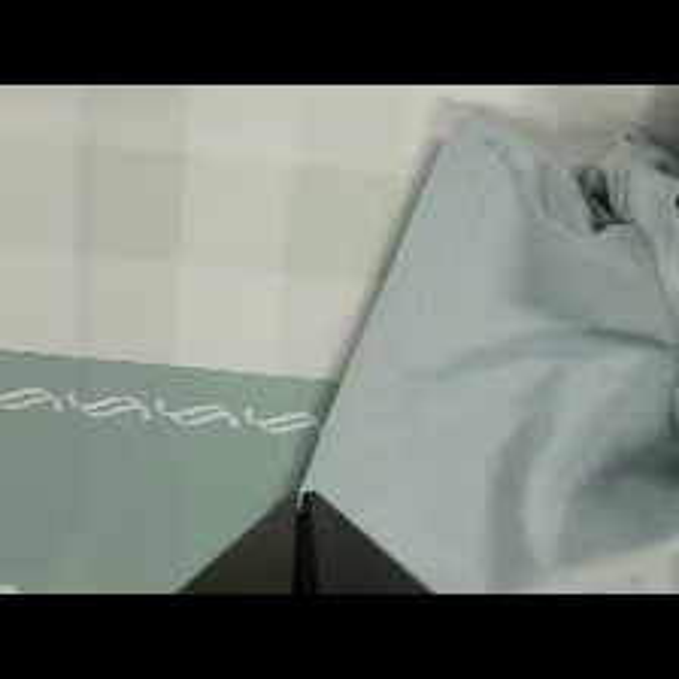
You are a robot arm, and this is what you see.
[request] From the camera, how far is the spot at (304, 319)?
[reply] 305 millimeters.
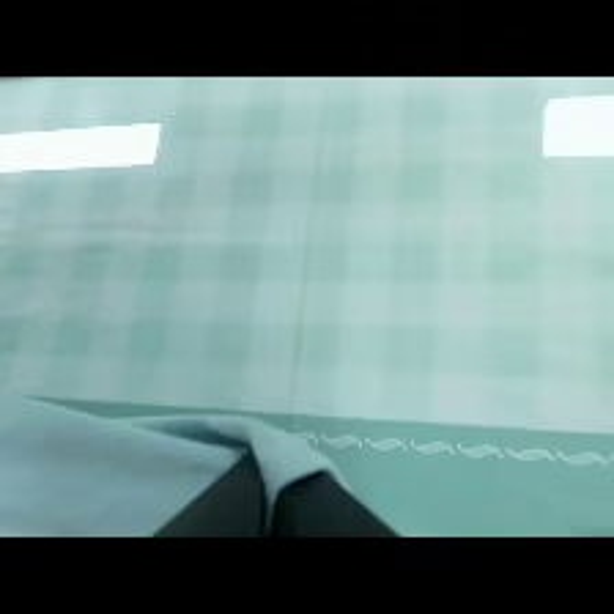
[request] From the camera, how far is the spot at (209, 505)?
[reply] 145 millimeters.
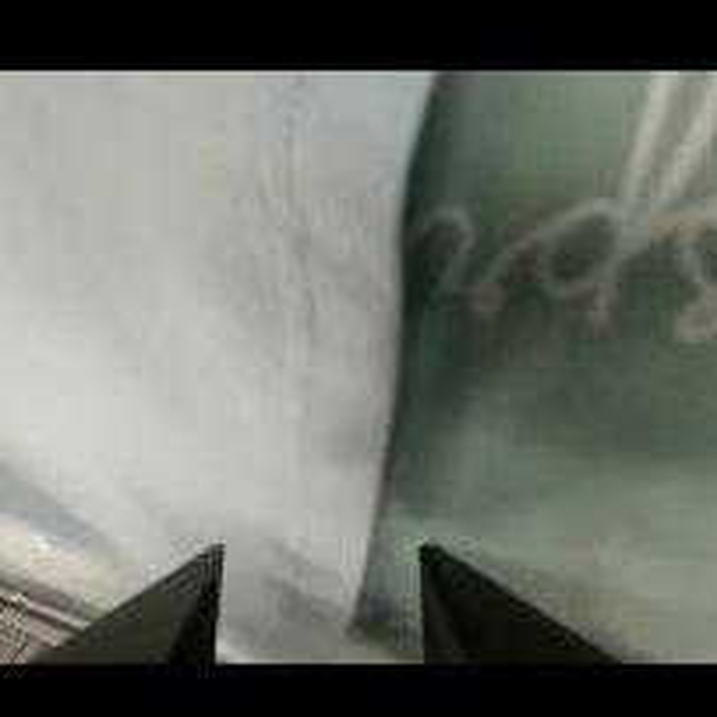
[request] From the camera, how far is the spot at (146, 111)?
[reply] 158 millimeters.
